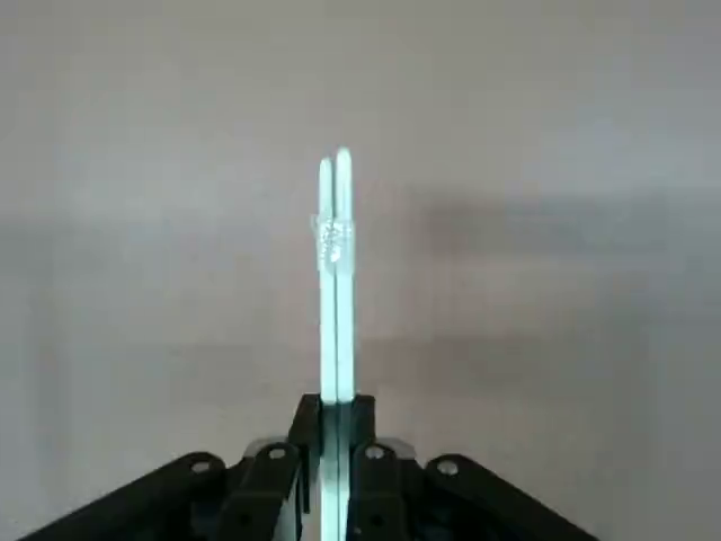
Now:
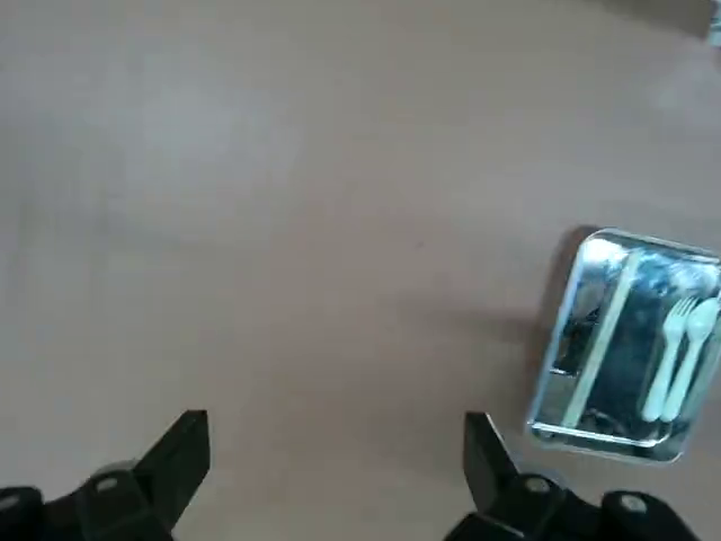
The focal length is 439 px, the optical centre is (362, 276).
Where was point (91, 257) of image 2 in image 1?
[33, 461]
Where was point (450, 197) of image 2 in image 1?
[659, 184]
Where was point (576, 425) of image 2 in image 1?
out of view
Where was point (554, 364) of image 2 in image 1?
out of view
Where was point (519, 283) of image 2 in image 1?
out of view
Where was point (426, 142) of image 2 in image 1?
[585, 90]
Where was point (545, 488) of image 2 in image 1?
on the gripper
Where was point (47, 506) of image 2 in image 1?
on the gripper
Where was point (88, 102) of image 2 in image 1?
out of view
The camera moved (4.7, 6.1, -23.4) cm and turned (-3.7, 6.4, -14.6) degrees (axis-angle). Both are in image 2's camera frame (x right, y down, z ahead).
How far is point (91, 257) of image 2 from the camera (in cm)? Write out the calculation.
In image 1: (33, 461)
Lens distortion: small
Corrected for the turn = (33, 461) rotated by (3.7, -6.4, 14.6) degrees = (-80, 344)
Shift in x = -80 - 91 = -171 px
Pixels from centre = -80 - 362 = -442 px
Depth = (focal length * move right - pixels from centre * move ahead) / shift = (439 * 4.7 - (-442) * (-23.4)) / (-171) = (2063.3 - 10342.8) / (-171) = -8279.5 / (-171) = 48.4 cm
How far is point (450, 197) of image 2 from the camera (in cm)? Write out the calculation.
In image 1: (659, 184)
Lens distortion: small
Corrected for the turn = (659, 184) rotated by (3.7, -6.4, 14.6) degrees = (611, 229)
Shift in x = 611 - 450 = 161 px
Pixels from centre = 611 - 362 = 249 px
Depth = (focal length * move right - pixels from centre * move ahead) / shift = (439 * 4.7 - 249 * (-23.4)) / 161 = (2063.3 - (-5826.6)) / 161 = 7889.9 / 161 = 49.0 cm
